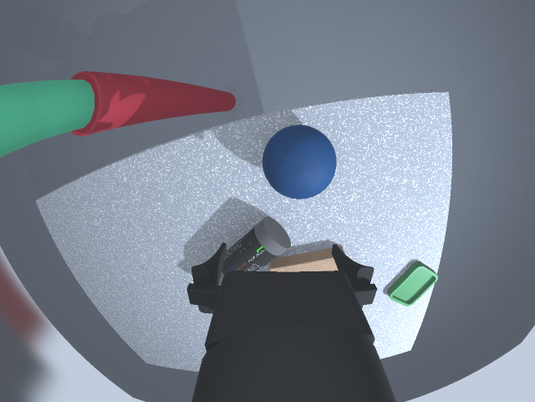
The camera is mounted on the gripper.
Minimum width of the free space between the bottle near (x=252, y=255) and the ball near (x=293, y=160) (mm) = 43 millimeters
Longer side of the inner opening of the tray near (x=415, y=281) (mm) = 66 millimeters
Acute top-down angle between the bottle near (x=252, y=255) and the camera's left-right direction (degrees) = 46 deg
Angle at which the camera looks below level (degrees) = 67 deg
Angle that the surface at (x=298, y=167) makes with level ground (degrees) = 9 deg
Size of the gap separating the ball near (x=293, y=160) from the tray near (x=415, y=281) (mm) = 208 millimeters
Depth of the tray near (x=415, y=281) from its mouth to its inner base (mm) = 8 millimeters
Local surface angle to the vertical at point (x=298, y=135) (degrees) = 35 deg
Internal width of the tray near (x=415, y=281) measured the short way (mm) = 56 millimeters
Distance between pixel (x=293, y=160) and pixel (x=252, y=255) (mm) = 122 millimeters
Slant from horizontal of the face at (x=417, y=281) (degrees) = 0 deg
